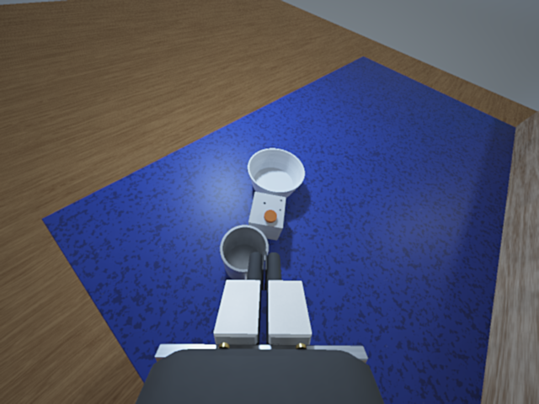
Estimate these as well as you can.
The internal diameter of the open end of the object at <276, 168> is 12 cm.
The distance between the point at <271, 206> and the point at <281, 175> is 15 cm.
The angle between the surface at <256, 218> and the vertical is 89 deg.
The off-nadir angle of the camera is 33 deg.
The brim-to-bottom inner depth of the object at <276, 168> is 5 cm.
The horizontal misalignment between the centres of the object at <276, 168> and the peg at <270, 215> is 13 cm.
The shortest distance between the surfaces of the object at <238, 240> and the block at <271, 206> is 2 cm.
